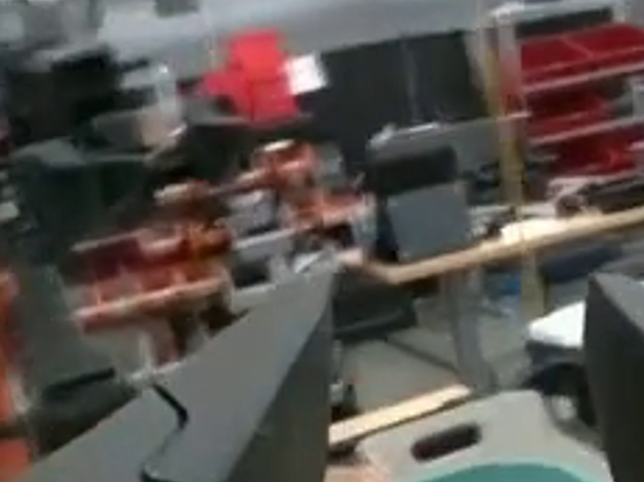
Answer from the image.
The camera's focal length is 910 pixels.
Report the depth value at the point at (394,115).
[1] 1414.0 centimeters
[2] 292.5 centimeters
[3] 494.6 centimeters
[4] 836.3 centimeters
[3] 494.6 centimeters
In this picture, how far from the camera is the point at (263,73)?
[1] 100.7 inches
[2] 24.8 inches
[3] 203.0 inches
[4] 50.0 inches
[1] 100.7 inches
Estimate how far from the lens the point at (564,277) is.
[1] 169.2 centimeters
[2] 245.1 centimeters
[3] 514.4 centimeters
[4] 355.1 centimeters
[4] 355.1 centimeters
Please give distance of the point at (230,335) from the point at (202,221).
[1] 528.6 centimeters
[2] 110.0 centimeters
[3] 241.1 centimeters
[3] 241.1 centimeters
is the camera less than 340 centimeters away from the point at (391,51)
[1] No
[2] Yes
[1] No
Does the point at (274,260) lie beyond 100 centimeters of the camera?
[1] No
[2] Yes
[2] Yes
